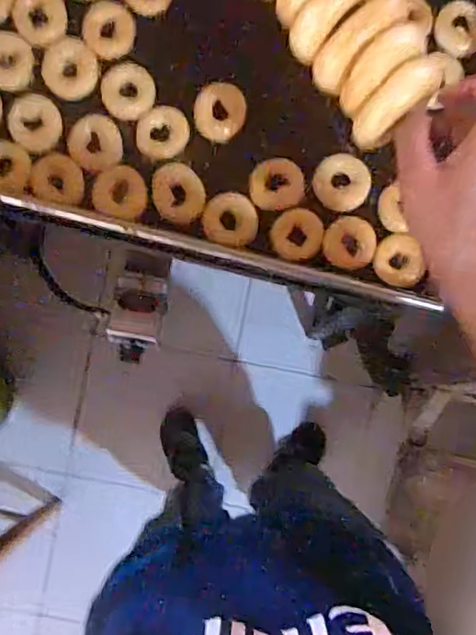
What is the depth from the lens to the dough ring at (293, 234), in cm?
80.2
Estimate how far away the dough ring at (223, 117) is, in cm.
79.3
